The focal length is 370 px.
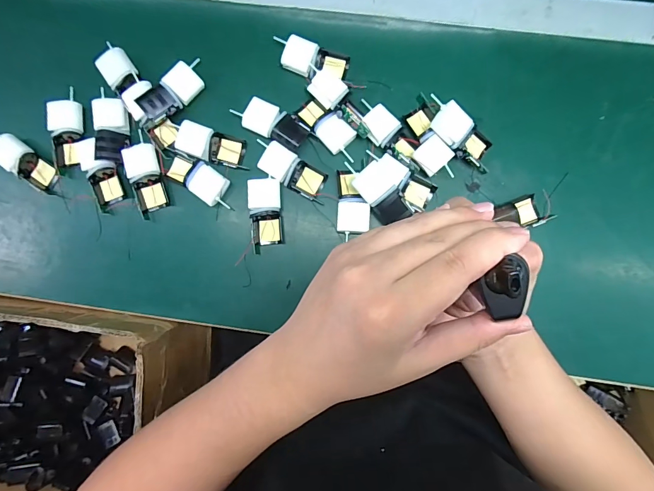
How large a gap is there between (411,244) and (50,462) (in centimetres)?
73.9

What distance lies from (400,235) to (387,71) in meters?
0.313

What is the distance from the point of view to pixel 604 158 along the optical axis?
440 millimetres

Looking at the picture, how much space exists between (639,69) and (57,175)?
708mm

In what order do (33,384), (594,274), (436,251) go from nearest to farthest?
(436,251) → (594,274) → (33,384)

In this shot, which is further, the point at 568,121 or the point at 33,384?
the point at 33,384

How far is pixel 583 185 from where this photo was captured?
0.436m

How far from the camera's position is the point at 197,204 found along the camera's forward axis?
444mm

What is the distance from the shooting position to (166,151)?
1.472 ft

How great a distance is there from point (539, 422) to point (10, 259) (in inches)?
23.56

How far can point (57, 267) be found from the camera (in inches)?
17.68

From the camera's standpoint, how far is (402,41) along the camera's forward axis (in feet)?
1.477

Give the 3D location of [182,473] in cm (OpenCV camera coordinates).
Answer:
(-9.8, 15.3, 24.7)

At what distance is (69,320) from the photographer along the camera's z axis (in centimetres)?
40.2

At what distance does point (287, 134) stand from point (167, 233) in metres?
0.187

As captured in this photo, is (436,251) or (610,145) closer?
(436,251)

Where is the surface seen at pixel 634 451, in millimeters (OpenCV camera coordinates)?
(272, 182, 327)

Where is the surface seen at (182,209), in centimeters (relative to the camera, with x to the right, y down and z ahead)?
(-17.6, -4.3, 44.9)

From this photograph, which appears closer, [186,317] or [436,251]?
[436,251]

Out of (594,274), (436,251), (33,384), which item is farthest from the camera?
(33,384)

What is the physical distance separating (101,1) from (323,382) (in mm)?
531

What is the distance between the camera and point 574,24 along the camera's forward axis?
1.450 ft

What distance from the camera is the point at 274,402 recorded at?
22.4 centimetres
